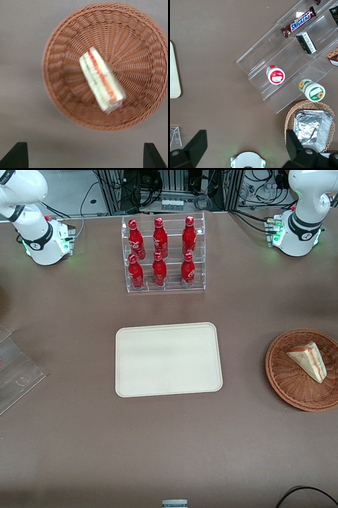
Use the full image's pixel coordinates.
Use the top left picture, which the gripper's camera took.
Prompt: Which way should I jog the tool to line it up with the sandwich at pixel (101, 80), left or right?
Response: right

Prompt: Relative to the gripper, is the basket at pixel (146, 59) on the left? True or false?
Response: false

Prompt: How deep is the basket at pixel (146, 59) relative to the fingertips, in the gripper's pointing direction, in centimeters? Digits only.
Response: 32.4

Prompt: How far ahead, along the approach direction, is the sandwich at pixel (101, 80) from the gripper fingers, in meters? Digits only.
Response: 0.244

